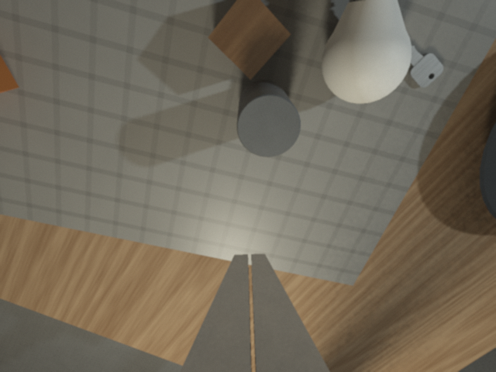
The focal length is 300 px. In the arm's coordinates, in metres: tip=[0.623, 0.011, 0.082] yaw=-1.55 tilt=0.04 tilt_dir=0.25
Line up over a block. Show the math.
Block: at (249, 35)
Going straight down, the gripper lands at: (247, 129)
Gap right in the image ~ 0.003 m
Gap up in the image ~ 0.065 m
Image right, in the arm's axes = (cos(yaw), sin(yaw)) = (cos(-1.55), sin(-1.55)) = (0.021, -1.000)
Image up, in the arm's axes = (-sin(yaw), cos(yaw)) = (1.000, 0.021)
Move = gap right * image right + gap up * image up = 0.003 * (0.021, -1.000) + 0.065 * (1.000, 0.021) = (0.065, -0.002) m
New position = tip + move = (0.623, 0.011) + (0.065, -0.002) = (0.688, 0.009) m
Length of the move = sqrt(0.065**2 + (-0.002)**2) = 0.065 m
Already lined up (within 0.02 m)? 0.065 >= 0.02, so no
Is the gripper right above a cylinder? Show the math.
Cylinder: at (266, 119)
Going straight down, the gripper lands at: (247, 129)
Gap right in the image ~ 0.011 m
Gap up in the image ~ 0.023 m
Image right, in the arm's axes = (cos(yaw), sin(yaw)) = (cos(-1.55), sin(-1.55)) = (0.021, -1.000)
Image up, in the arm's axes = (-sin(yaw), cos(yaw)) = (1.000, 0.021)
Move = gap right * image right + gap up * image up = 0.011 * (0.021, -1.000) + 0.023 * (1.000, 0.021) = (0.023, -0.011) m
New position = tip + move = (0.623, 0.011) + (0.023, -0.011) = (0.646, 0.000) m
Length of the move = sqrt(0.023**2 + (-0.011)**2) = 0.025 m
Lined up (within 0.02 m)? 0.025 >= 0.02, so no
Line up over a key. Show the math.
Key: at (424, 68)
Going straight down, the gripper lands at: (247, 129)
Gap right in the image ~ 0.124 m
Gap up in the image ~ 0.039 m
Image right, in the arm's axes = (cos(yaw), sin(yaw)) = (cos(-1.55), sin(-1.55)) = (0.021, -1.000)
Image up, in the arm's axes = (-sin(yaw), cos(yaw)) = (1.000, 0.021)
Move = gap right * image right + gap up * image up = 0.124 * (0.021, -1.000) + 0.039 * (1.000, 0.021) = (0.042, -0.123) m
New position = tip + move = (0.623, 0.011) + (0.042, -0.123) = (0.665, -0.112) m
Length of the move = sqrt(0.042**2 + (-0.123)**2) = 0.130 m
Already lined up (within 0.02 m)? 0.130 >= 0.02, so no
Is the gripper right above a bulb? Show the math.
Bulb: at (367, 51)
Going straight down, the gripper lands at: (247, 129)
Gap right in the image ~ 0.066 m
Gap up in the image ~ 0.055 m
Image right, in the arm's axes = (cos(yaw), sin(yaw)) = (cos(-1.55), sin(-1.55)) = (0.021, -1.000)
Image up, in the arm's axes = (-sin(yaw), cos(yaw)) = (1.000, 0.021)
Move = gap right * image right + gap up * image up = 0.066 * (0.021, -1.000) + 0.055 * (1.000, 0.021) = (0.056, -0.065) m
New position = tip + move = (0.623, 0.011) + (0.056, -0.065) = (0.679, -0.054) m
Length of the move = sqrt(0.056**2 + (-0.065)**2) = 0.086 m
Lined up (within 0.02 m)? 0.086 >= 0.02, so no
